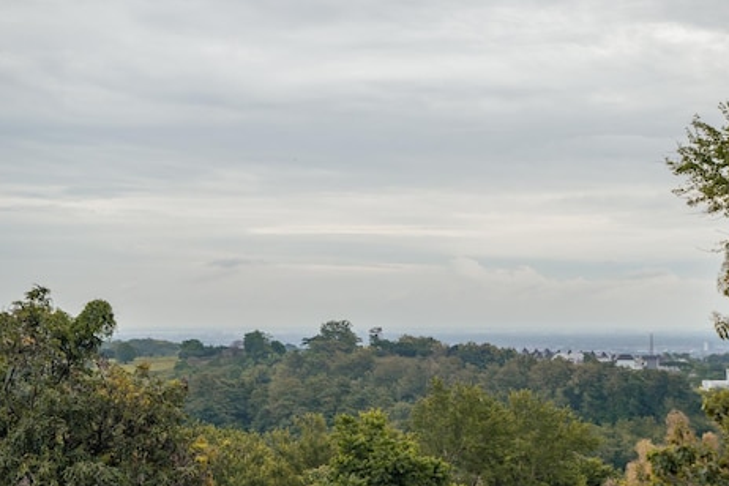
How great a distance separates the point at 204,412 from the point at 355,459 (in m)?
42.8

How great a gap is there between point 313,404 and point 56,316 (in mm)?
44044

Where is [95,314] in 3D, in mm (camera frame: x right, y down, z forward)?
(-4610, 1232, 16063)

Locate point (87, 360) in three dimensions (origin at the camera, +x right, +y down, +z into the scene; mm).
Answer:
(-4745, 2016, 16059)

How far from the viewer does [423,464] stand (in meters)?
15.9

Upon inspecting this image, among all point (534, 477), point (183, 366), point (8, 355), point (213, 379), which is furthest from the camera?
point (183, 366)

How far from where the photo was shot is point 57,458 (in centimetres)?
1410

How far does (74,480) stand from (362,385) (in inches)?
2209

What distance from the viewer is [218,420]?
5722 cm

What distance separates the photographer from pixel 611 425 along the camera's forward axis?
62.2 m

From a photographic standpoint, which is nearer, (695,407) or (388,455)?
(388,455)

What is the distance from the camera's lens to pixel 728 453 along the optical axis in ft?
23.1

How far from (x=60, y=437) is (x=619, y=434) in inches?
1718

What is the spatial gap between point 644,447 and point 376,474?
871 cm

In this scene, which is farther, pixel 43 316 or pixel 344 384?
pixel 344 384

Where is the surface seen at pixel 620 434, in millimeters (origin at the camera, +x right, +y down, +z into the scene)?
(14491, 10837, 52453)

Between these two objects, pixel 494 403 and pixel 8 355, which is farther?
pixel 494 403

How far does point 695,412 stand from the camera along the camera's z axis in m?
60.7

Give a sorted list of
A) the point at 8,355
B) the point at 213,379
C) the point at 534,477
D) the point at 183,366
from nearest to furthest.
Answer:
the point at 8,355 → the point at 534,477 → the point at 213,379 → the point at 183,366

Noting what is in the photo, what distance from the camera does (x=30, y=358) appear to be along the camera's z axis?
50.3ft

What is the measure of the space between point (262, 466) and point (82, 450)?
13729mm

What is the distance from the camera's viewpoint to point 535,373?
73.5 meters

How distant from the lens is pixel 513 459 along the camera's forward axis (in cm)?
2994
